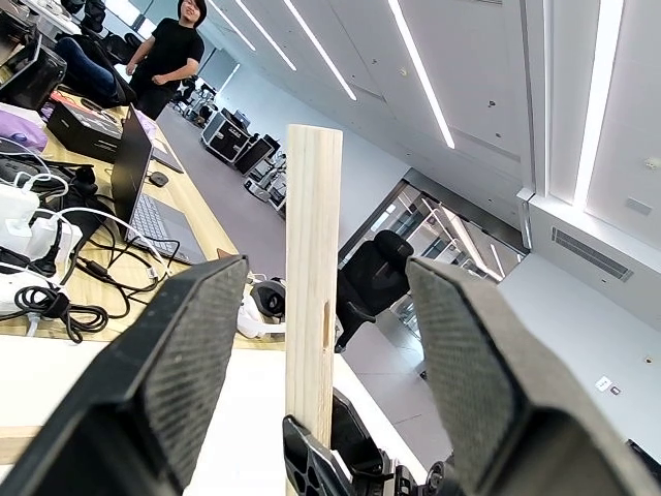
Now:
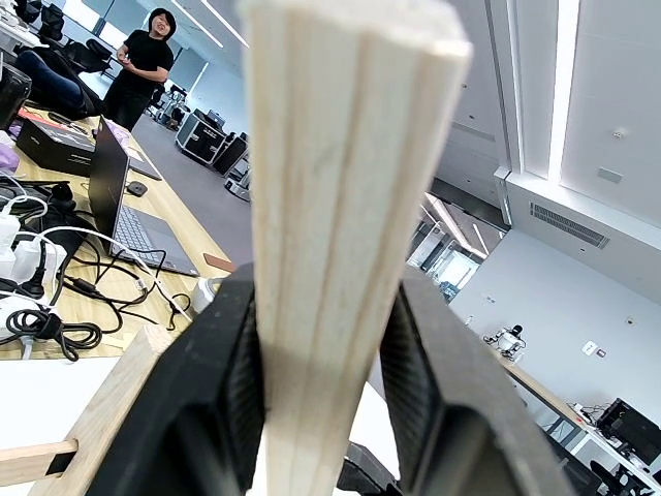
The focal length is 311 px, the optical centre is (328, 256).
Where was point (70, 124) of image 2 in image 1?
[101, 111]
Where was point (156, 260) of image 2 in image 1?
[169, 251]
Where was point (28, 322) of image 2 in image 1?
[36, 300]
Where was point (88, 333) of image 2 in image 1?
[95, 316]
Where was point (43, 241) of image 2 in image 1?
[60, 220]
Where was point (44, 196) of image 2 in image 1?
[68, 178]
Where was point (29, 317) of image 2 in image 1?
[38, 294]
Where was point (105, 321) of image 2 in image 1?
[114, 306]
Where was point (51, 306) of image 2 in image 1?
[61, 285]
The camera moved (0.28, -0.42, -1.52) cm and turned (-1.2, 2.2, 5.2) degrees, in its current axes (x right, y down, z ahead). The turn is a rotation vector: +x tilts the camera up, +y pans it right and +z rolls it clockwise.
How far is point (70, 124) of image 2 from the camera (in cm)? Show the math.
Match in image 1: (101, 111)
Lens distortion: small
Corrected for the turn = (101, 111) rotated by (1.2, -2.2, -5.2) degrees = (67, 121)
Parallax in x = 67 − 70 = -3 px, too small to triangulate
Depth by eye ≈ 137.5 cm
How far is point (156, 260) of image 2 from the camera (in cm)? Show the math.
Match in image 1: (169, 251)
Lens distortion: small
Corrected for the turn = (169, 251) rotated by (1.2, -2.2, -5.2) degrees = (154, 260)
Parallax in x = 154 − 156 = -2 px, too small to triangulate
Depth by eye ≈ 83.3 cm
